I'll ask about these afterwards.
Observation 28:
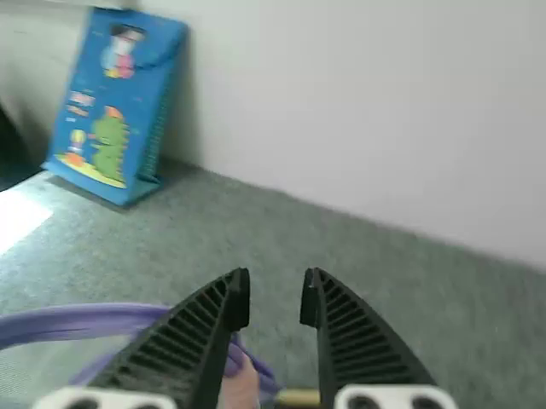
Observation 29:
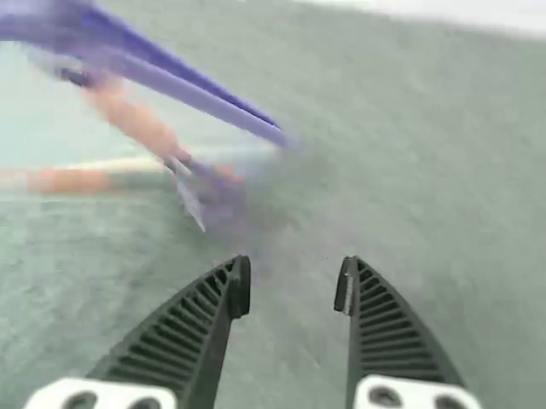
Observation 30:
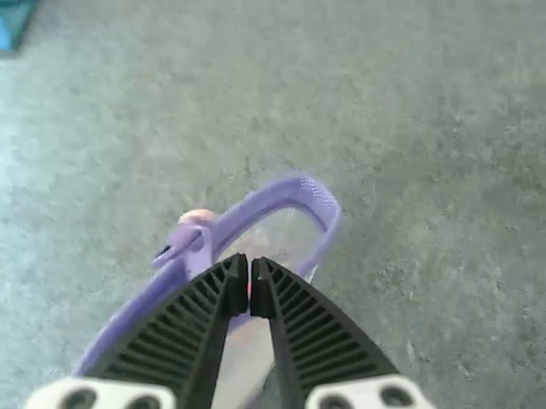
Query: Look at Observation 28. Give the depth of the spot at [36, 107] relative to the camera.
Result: About 81.8 centimeters.
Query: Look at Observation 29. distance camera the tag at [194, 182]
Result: About 34.2 centimeters.
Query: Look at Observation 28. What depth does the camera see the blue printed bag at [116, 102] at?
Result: About 54.6 centimeters.
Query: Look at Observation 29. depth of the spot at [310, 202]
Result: About 33.0 centimeters.
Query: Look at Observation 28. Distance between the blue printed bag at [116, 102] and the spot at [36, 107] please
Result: About 39.2 centimeters.
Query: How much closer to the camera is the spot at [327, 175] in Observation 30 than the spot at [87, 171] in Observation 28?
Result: 25.0 centimeters.
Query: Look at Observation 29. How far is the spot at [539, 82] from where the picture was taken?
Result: About 38.6 centimeters.
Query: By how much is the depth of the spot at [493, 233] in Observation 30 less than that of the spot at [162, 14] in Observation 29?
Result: 17.1 centimeters.
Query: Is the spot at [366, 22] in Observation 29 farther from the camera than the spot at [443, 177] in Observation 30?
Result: Yes.
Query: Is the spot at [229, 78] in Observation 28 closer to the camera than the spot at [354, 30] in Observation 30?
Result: No.
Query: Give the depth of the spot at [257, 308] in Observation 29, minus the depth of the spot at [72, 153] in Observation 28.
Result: -30.4 centimeters.
